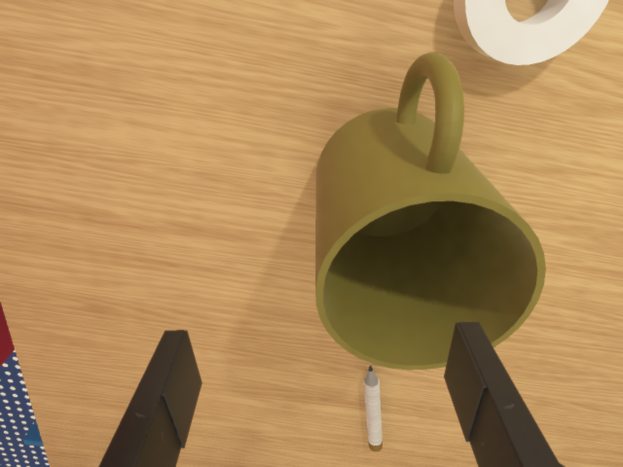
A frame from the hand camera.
For this image, determine the depth of point x=228, y=344. Reply in plain English. Depth: 33.4 cm.
Depth to the mug at x=421, y=246, please. Reply in plain English. It's about 24.8 cm away.
Guess how far the marker at x=373, y=410 is from the lens. Reply in plain English. Maybe 35.6 cm.
Need depth of point x=51, y=73 from the camera. Reply in plain English. About 22.2 cm from the camera.
What is the Euclidean distance between point x=184, y=258 and the marker at x=373, y=410? Reply in plain English. Roughly 21.6 cm.
How much distance separates the camera from point x=377, y=150? Reply in plain English. Approximately 17.8 cm.
